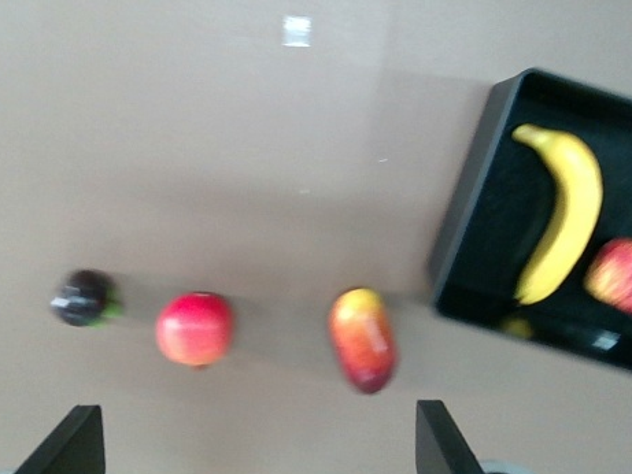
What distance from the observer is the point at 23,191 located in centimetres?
58.5

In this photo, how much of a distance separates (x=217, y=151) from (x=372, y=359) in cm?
27.8

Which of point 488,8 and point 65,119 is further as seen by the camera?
point 65,119

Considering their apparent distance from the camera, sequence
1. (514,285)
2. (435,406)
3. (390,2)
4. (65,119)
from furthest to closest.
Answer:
(514,285)
(65,119)
(390,2)
(435,406)

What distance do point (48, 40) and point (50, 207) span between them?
0.183 metres

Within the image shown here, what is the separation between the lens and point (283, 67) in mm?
546

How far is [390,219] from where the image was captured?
589 millimetres

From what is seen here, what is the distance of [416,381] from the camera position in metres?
0.641

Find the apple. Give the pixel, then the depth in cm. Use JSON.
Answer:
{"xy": [628, 277], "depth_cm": 54.8}

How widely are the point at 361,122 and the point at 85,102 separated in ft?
0.975

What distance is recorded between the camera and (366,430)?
659 millimetres

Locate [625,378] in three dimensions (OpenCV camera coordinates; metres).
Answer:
(0.361, 0.165, 0.637)

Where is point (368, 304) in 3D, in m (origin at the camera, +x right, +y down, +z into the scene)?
(0.055, 0.073, 0.578)

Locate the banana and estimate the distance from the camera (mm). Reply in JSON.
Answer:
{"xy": [562, 213], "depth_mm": 557}

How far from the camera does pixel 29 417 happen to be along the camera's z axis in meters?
0.664

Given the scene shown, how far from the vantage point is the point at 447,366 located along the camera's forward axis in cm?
63.5

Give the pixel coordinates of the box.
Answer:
(476, 215)

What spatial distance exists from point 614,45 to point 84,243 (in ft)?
1.990

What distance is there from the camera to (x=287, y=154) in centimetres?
57.0

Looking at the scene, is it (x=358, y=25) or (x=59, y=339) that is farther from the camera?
(x=59, y=339)
